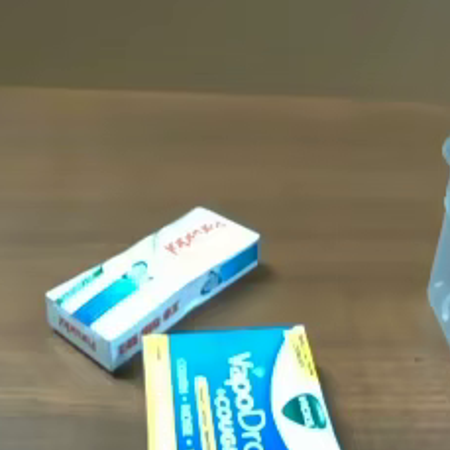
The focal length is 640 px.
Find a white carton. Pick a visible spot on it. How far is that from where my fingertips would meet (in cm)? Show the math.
Where the fingertips would meet: at (220, 431), depth ≈ 9.5 cm
White carton: at (118, 303), depth ≈ 32.3 cm
Forward = object depth - fingertip depth = 32.3 - 9.5 = 22.8 cm
Right of the fingertips ≈ -5.4 cm
Down from the fingertips ≈ 1.6 cm
Straight-line distance = √(forward² + right² + down²) = √(22.8² + (-5.4)² + 1.6²) = 23.5 cm
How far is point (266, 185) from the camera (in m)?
0.480
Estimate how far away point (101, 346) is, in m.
0.312
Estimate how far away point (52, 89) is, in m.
0.613
